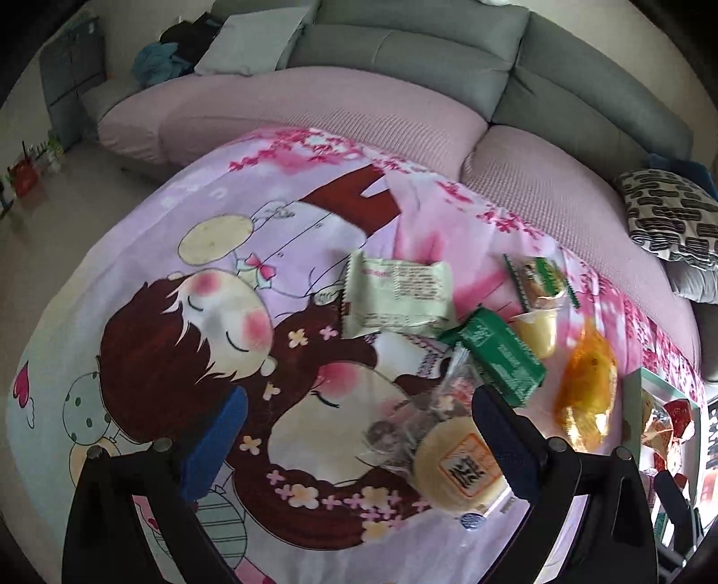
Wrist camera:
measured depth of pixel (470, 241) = 24.4 cm
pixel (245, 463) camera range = 13.4 cm
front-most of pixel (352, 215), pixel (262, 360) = pixel (262, 360)
